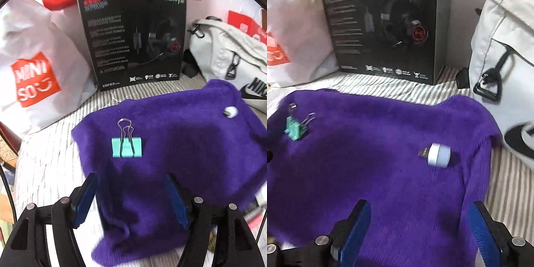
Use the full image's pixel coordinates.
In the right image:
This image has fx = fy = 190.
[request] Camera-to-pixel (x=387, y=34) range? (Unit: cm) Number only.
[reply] 28.2
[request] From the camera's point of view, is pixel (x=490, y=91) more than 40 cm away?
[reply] no
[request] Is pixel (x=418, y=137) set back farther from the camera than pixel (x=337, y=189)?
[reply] yes
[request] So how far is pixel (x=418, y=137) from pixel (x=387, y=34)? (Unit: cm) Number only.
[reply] 18.0
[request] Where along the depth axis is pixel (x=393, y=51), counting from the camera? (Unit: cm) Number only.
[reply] 30.4
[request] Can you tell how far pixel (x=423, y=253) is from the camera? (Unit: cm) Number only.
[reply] 15.2
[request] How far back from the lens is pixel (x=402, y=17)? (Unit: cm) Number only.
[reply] 24.8
